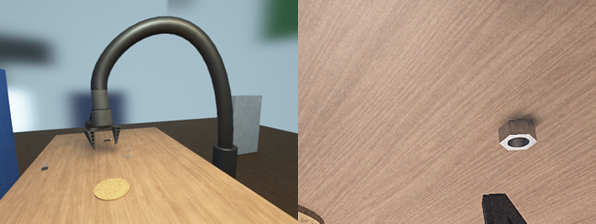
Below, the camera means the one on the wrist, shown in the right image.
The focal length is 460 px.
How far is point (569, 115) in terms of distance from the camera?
18.5 cm

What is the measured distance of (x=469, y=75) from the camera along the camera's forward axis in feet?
0.529

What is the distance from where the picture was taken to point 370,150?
206mm

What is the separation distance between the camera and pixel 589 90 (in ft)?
0.562

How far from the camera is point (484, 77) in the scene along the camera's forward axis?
0.533 feet

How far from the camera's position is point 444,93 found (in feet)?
0.557

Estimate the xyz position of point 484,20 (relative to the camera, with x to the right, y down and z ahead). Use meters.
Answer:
(0.011, -0.027, 0.138)

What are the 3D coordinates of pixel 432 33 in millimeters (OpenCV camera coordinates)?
(-5, -24, 142)

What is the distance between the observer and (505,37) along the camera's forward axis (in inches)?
5.72

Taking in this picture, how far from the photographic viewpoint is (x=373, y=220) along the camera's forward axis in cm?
28.5

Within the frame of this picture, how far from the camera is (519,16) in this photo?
0.451 feet

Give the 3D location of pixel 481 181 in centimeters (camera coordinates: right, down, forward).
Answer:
(1.7, 3.5, 23.7)
